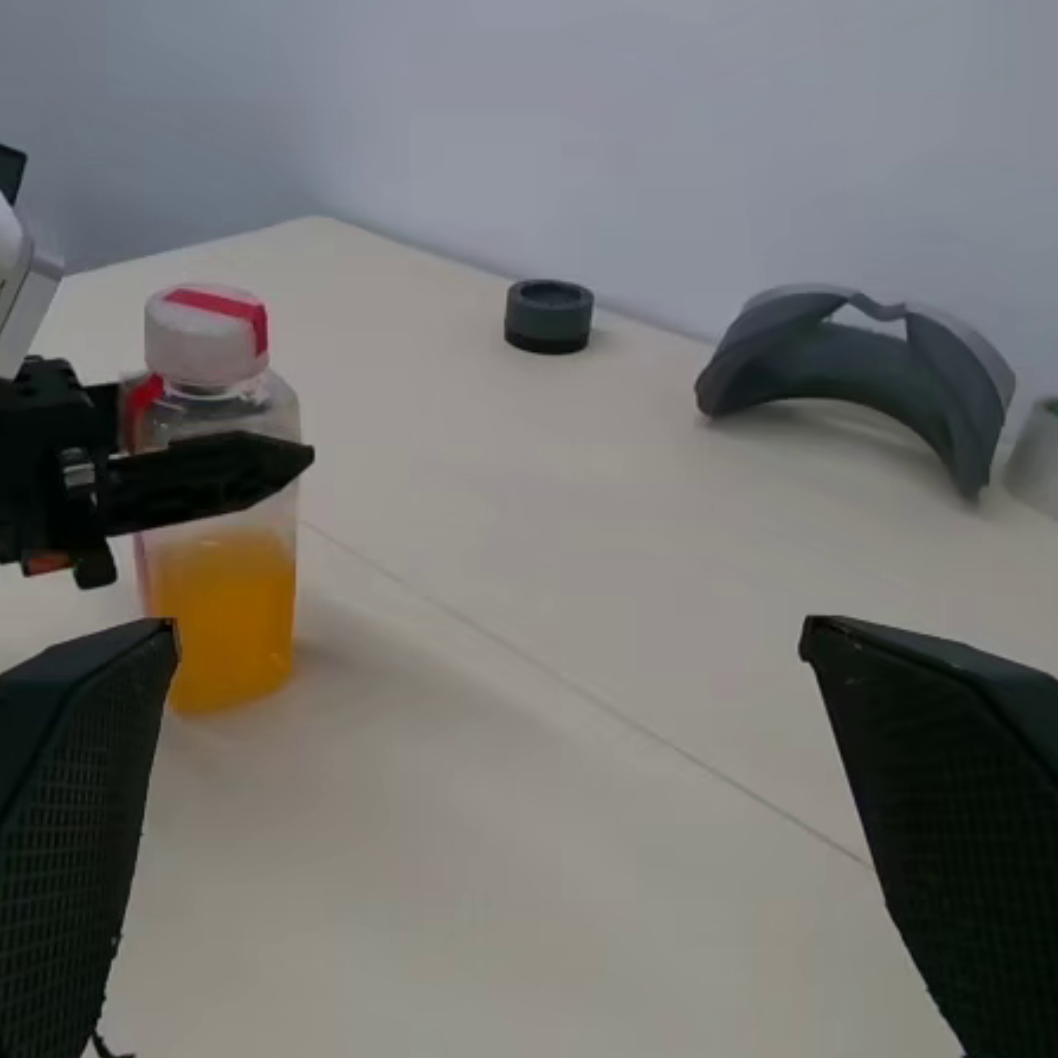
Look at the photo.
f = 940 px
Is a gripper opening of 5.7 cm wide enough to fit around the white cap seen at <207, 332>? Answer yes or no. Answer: yes
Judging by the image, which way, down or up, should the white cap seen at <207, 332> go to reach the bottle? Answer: down
